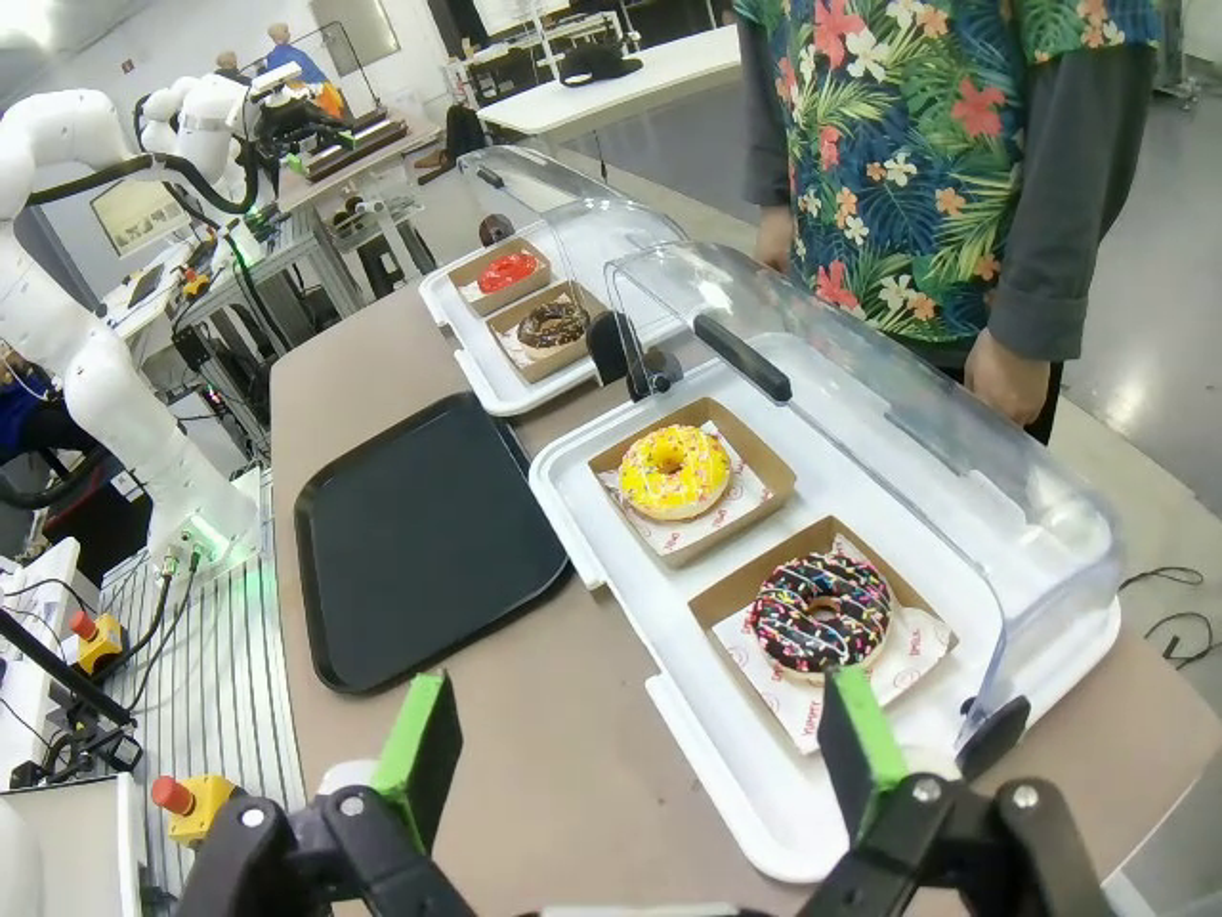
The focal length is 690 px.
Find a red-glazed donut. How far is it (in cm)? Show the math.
Pixel: (510, 268)
Edge pixels: (477, 284), (535, 258)
Apparent size = √((535 - 477)² + (284 - 258)²) = 64 px
Actual size ≈ 9.0 cm
Distance = focal length · actual size / apparent size = 690 · 9.0 / 64 = 97.0 cm
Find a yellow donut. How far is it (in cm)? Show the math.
Pixel: (676, 469)
Edge pixels: (619, 472), (730, 472)
Apparent size = 730 - 619 = 111 px
Actual size ≈ 9.4 cm
Distance = focal length · actual size / apparent size = 690 · 9.4 / 111 = 58.4 cm
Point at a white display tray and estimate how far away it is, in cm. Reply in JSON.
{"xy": [770, 791], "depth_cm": 38.8}
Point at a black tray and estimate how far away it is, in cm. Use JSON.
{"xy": [426, 539], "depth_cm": 65.3}
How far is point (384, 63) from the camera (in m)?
4.468
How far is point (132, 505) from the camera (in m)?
1.699
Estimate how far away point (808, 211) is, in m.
0.685
